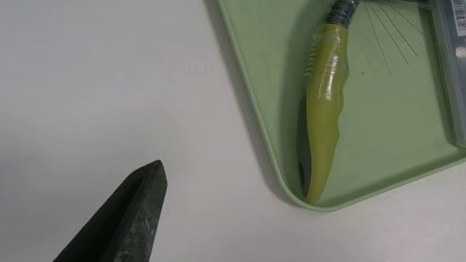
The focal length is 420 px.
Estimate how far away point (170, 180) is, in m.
0.278
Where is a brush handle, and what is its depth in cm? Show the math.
Location: (318, 128)
Edges: (308, 201), (334, 24)
Size in the image = √((334 - 308)² + (201 - 24)²) = 179 px
True size ≈ 11.6 cm
Depth = focal length · true size / size in the image = 420 · 11.6 / 179 = 27.2 cm
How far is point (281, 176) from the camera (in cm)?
28.1
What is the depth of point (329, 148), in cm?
27.4
